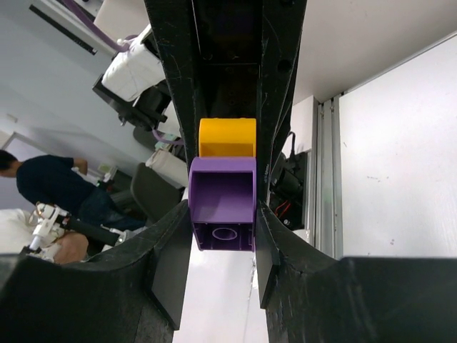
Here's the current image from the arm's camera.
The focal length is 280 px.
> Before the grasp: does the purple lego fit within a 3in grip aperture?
Yes.
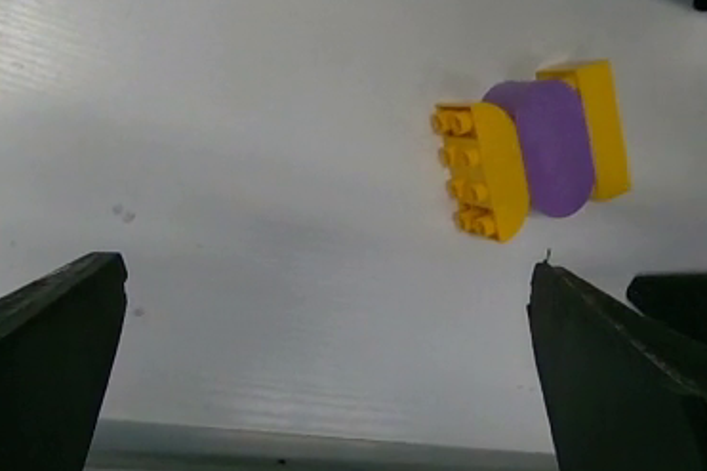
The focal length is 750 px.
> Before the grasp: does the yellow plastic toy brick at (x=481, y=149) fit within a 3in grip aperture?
Yes.
